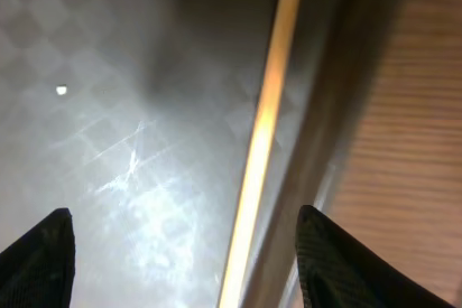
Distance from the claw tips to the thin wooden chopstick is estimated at 8.7 centimeters.
